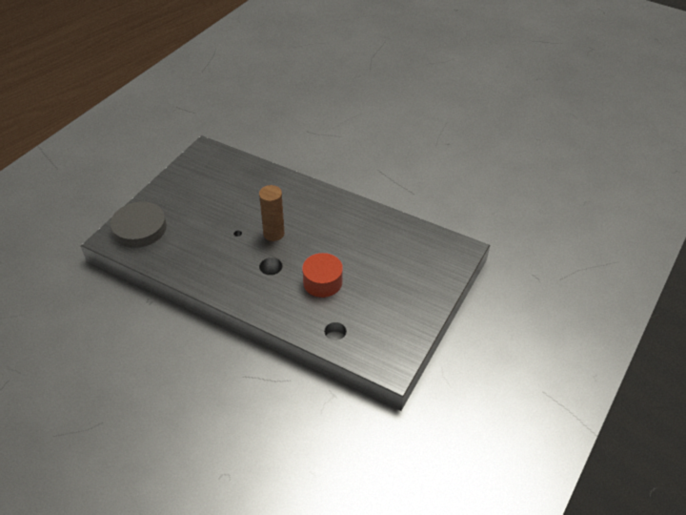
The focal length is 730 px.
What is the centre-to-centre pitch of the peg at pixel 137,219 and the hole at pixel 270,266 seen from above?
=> 7.6 cm
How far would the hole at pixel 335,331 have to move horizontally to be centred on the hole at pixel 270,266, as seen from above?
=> 5.2 cm
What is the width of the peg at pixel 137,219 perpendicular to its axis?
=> 2.8 cm
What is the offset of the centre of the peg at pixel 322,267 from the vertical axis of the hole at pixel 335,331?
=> 3.1 cm
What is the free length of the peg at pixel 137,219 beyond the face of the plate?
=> 0.6 cm
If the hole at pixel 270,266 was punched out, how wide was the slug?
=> 1.2 cm
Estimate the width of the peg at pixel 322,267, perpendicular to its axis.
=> 2.0 cm
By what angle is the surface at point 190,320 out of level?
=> 0 degrees
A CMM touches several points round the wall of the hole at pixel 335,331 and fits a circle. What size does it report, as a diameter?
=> 1.1 cm
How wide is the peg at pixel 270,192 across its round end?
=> 1.1 cm
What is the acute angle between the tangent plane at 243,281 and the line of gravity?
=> 90 degrees
